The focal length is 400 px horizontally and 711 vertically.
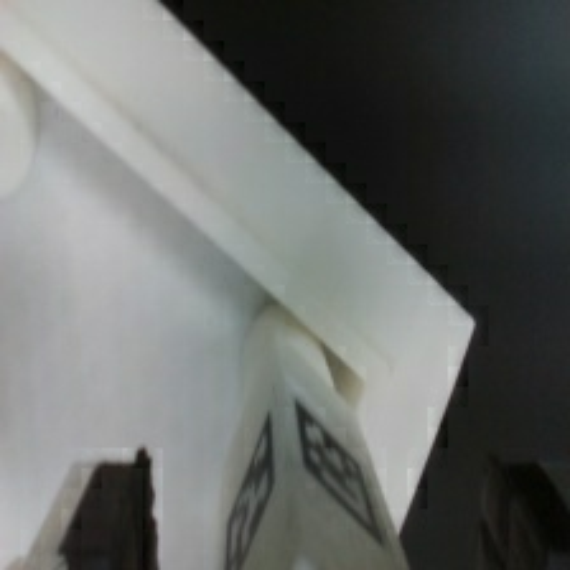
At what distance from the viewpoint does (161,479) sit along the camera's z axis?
0.159 meters

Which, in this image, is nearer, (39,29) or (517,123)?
(39,29)

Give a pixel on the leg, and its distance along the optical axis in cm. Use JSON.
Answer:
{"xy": [301, 454], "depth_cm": 8.5}

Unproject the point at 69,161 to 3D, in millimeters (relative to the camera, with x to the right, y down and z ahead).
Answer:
(-77, -23, 141)

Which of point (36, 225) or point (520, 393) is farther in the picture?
point (520, 393)

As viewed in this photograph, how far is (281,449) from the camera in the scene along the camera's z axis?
0.272 ft

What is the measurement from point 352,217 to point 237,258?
37mm

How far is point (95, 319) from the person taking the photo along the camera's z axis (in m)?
0.149

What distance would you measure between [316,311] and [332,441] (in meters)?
0.034

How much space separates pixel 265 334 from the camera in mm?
136

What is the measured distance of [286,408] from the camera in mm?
95

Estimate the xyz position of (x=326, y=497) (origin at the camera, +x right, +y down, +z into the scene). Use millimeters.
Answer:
(8, 25, 81)

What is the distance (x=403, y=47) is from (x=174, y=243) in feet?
0.305

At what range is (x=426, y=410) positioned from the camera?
137 mm

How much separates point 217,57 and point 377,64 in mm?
58

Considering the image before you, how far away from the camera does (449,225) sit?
0.518 ft

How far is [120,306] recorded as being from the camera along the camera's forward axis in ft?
0.490
